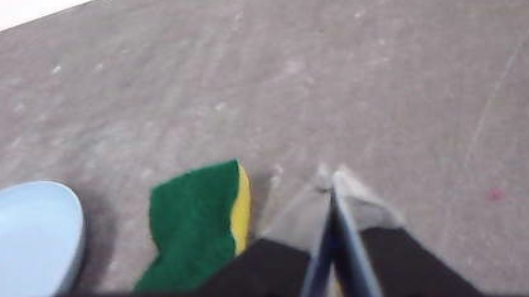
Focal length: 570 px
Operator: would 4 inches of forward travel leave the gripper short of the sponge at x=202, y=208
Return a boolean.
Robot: true
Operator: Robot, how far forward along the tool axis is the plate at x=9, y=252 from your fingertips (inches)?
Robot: About 10.1 inches.
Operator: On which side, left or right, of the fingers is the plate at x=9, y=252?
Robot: Pretty sure it's left.
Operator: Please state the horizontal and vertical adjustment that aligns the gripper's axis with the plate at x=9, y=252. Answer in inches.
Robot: The alignment correction needed for the plate at x=9, y=252 in the tool frame is 10.1 inches to the left and 8.8 inches down.
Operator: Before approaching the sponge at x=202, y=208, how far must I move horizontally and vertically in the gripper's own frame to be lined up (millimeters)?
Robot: It's 84 millimeters to the left and 141 millimeters down in the gripper's frame.
